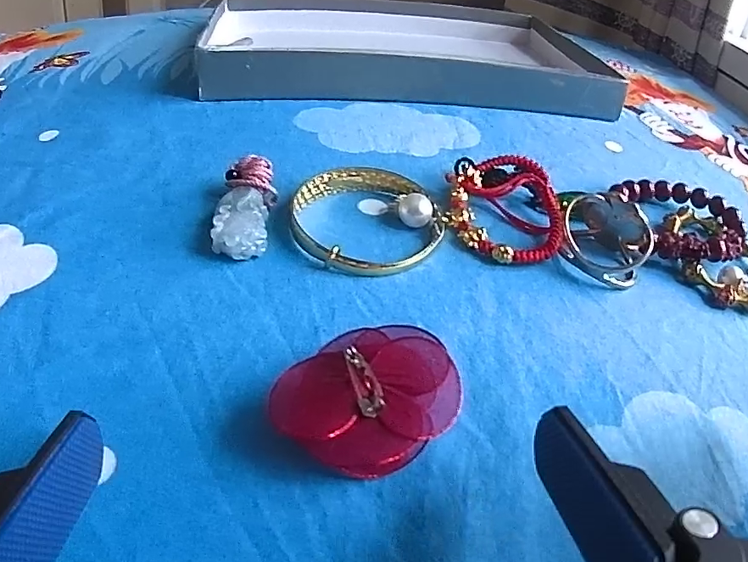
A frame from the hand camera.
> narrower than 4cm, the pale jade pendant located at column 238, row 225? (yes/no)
yes
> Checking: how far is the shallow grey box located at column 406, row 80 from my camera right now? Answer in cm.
30
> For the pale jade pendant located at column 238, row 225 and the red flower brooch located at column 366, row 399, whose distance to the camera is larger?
pale jade pendant
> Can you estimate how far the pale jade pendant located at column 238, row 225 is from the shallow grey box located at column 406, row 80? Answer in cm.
17
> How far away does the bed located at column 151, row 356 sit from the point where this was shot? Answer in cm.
16
